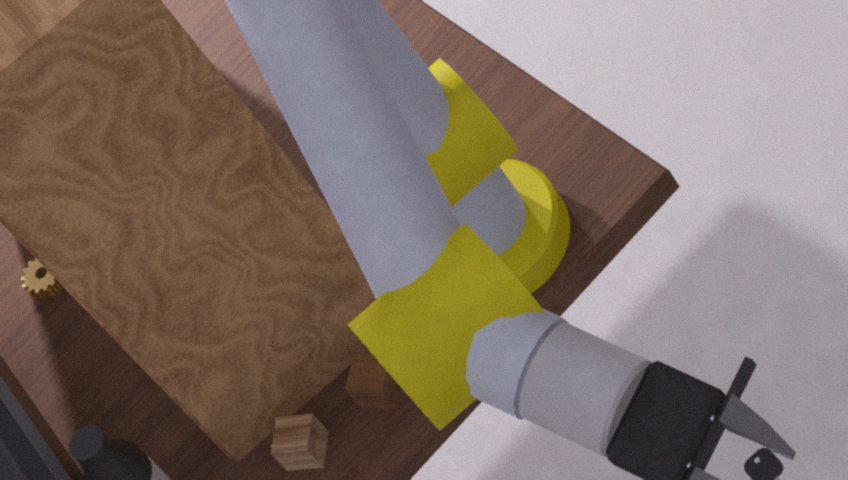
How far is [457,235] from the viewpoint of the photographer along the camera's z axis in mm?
2184

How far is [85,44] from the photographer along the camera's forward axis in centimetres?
231.7

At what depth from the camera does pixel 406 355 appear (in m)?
2.15

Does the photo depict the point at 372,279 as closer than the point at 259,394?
Yes

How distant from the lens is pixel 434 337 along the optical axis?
2152 mm

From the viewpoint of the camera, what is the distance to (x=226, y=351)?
259.2cm

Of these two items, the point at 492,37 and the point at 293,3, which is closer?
the point at 293,3

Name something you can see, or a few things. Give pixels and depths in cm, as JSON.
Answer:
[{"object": "gear", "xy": [40, 282], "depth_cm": 283.7}]

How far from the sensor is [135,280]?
2487mm

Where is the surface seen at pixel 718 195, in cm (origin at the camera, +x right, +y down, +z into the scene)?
(30.5, -4.6, 341.9)

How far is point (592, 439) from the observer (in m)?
2.13

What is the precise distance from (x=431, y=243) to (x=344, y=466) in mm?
492

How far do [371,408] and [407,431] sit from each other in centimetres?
4.2

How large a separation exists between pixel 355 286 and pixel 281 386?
0.339 feet

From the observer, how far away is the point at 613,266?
3.43m

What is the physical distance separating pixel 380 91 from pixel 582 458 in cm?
115.3

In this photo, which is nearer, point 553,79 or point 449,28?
point 449,28

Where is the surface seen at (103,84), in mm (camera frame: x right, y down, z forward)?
(-228, -111, 2350)
